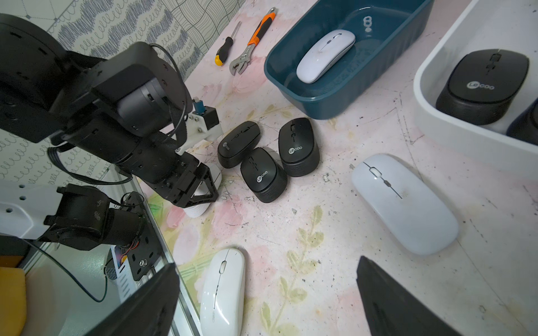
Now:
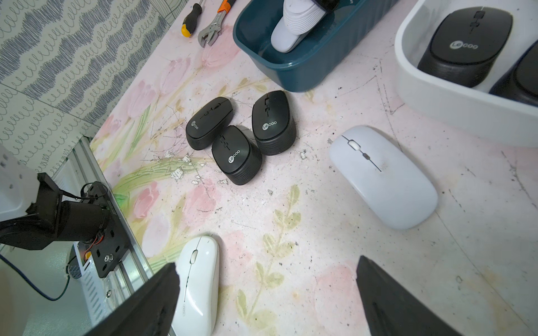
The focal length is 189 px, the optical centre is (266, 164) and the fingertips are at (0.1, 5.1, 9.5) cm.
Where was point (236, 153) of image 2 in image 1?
[264, 173]
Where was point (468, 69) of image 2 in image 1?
[485, 107]
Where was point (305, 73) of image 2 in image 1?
[329, 104]
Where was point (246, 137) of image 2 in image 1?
[273, 158]
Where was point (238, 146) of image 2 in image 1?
[266, 167]
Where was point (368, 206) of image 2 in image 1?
[389, 230]
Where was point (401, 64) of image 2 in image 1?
[419, 102]
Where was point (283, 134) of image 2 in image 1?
[308, 158]
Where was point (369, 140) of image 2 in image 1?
[390, 168]
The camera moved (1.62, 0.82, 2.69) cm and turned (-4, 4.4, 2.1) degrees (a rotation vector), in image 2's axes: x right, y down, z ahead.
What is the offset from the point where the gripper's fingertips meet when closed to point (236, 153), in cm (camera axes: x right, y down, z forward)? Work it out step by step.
Same point in image 1: (264, 173)
Lens distortion: small
Corrected for the turn = (264, 173) rotated by (4, -4.4, -2.1) degrees = (250, 160)
Shift in x = 250 - 236 = 14 px
Pixels from centre = 250 - 266 = -16 px
Depth = (focal length * move right - pixels from centre * move ahead) / shift = (189 * 1.62 - (-16) * 2.69) / 14 = (306.18 - (-43.04)) / 14 = 349.22 / 14 = 24.9 cm
Right of the camera = (x - centre x) * depth / focal length = (236 - 266) * 24.9 / 189 = -4.0 cm
Down from the camera = (y - centre y) * depth / focal length = (153 - 164) * 24.9 / 189 = -1.4 cm
Offset = (right, down, depth) - fingertips = (-4.0, -1.4, 24.9) - (0.1, 5.1, 9.5) = (-4.1, -6.5, 15.4) cm
Would the fingertips close on that exact spot? no
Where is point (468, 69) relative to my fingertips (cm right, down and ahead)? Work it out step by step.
Same point in image 1: (485, 107)
Lens distortion: small
Corrected for the turn = (485, 107) rotated by (4, -4.4, -2.1) degrees = (456, 90)
Shift in y = 90 - 69 = 21 px
Pixels from centre = 90 - 164 = -74 px
Depth = (focal length * move down - pixels from centre * move ahead) / shift = (189 * 0.82 - (-74) * 2.69) / 21 = (154.98 - (-199.06)) / 21 = 354.04 / 21 = 16.9 cm
Right of the camera: about 18.2 cm
Down from the camera: about -8.0 cm
Offset = (right, down, depth) - fingertips = (18.2, -8.0, 16.9) - (0.1, 5.1, 9.5) = (18.1, -13.1, 7.4) cm
Would the fingertips close on that exact spot? no
